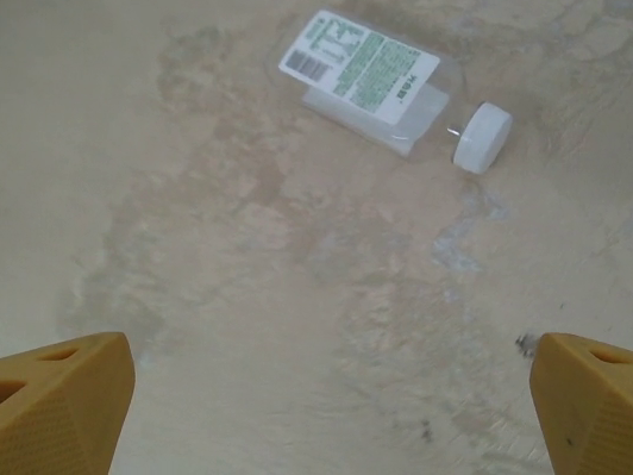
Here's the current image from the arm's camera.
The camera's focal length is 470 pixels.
- the white-green label range from camera: 289mm.
- the white-green label lateral offset from jaws: Right 27mm.
